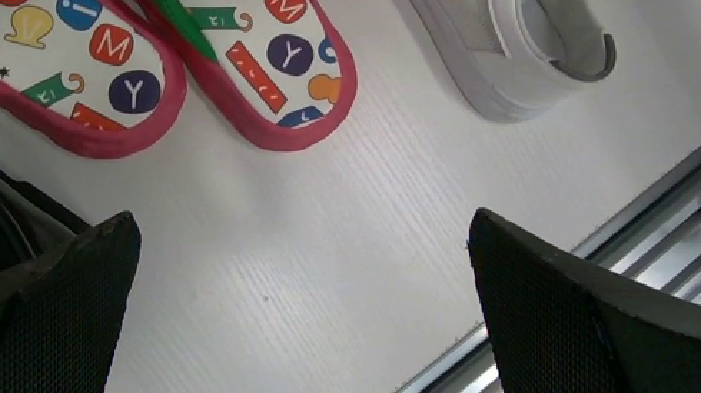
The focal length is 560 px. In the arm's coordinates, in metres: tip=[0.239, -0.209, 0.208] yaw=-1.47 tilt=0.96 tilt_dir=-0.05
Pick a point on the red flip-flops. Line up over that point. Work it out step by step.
Red flip-flops: at (259, 23)
Spot straight below the gripper: (237, 207)
Error right in the image ~ 0.009 m
Error up in the image ~ 0.105 m
Image right, in the arm's axes = (cos(yaw), sin(yaw)) = (cos(-1.47), sin(-1.47)) = (0.101, -0.995)
Image up, in the arm's axes = (-sin(yaw), cos(yaw)) = (0.995, 0.101)
Move = error right * image right + error up * image up = 0.009 * (0.101, -0.995) + 0.105 * (0.995, 0.101) = (0.105, 0.002) m
New position = tip + move = (0.239, -0.209) + (0.105, 0.002) = (0.344, -0.207) m
Distance to move = sqrt(0.105**2 + 0.002**2) = 0.105 m
Lined up before moving (within 0.02 m)? 0.105 >= 0.02, so no
